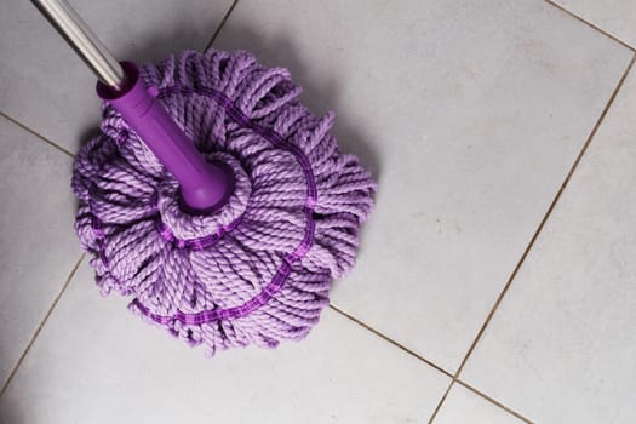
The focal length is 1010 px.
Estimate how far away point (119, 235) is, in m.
0.880
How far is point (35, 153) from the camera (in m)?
0.993
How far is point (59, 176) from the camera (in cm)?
99.0
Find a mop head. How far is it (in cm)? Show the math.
Pixel: (240, 239)
Opposite edges: (182, 55), (262, 345)
Size in pixels = sqrt((262 - 182)**2 + (345 - 55)**2) = 301 px
Actual size ~ 26.5 cm
Depth = focal length * actual size / size in pixels = 1010 * 26.5 / 301 = 88.9 cm
